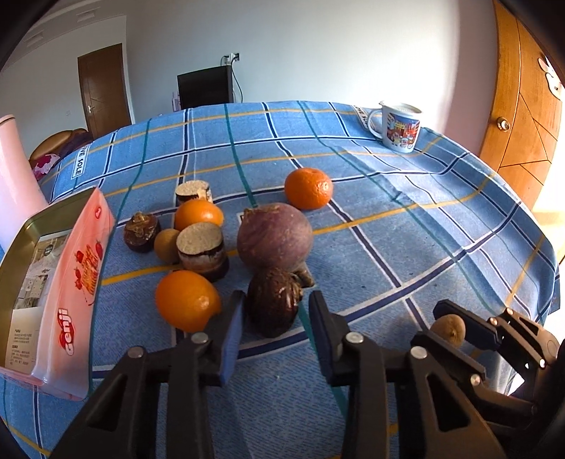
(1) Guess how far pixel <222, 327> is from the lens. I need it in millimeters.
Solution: Roughly 82 millimeters
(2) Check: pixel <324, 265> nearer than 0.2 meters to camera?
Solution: Yes
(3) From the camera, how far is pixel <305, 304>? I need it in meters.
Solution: Roughly 0.133 meters
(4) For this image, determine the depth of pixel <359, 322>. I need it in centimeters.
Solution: Roughly 12.2 centimeters
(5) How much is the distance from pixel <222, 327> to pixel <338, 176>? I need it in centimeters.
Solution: Roughly 23.8 centimeters
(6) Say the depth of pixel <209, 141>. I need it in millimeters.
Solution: Roughly 333 millimeters
